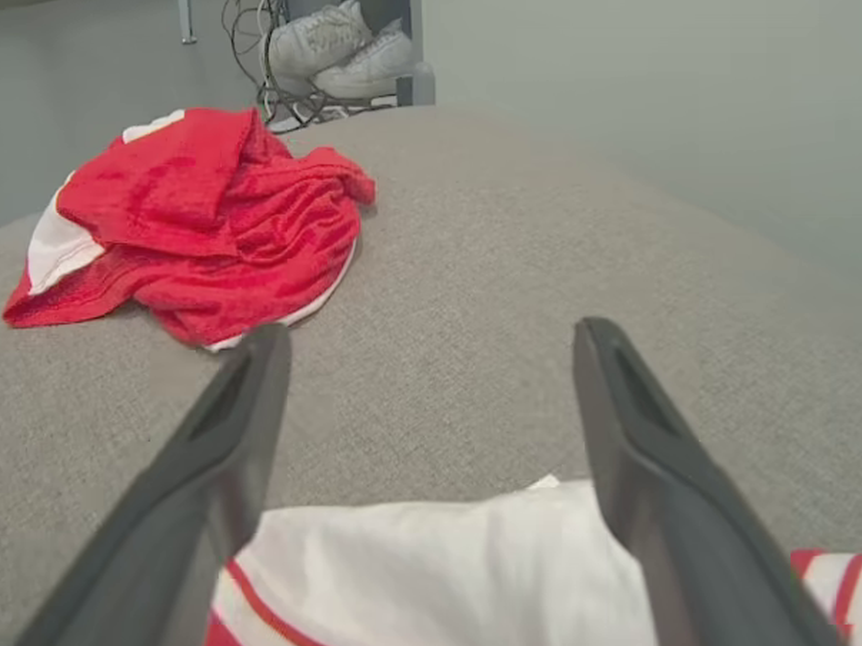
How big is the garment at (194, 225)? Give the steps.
True size: about 16.8 cm
Opposite edges: (47, 209), (355, 243)
Size in pixels = sqrt((355 - 47)^2 + (243 - 209)^2) = 310 px
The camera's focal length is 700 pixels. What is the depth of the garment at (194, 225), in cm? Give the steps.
Distance = focal length * true size / size in pixels = 700 * 16.8 / 310 = 37.9 cm
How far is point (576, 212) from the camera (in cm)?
43.3
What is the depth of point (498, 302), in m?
0.348
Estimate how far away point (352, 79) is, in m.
1.321
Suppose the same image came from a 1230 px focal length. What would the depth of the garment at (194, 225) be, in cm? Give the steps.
Distance = focal length * true size / size in pixels = 1230 * 16.8 / 310 = 66.7 cm
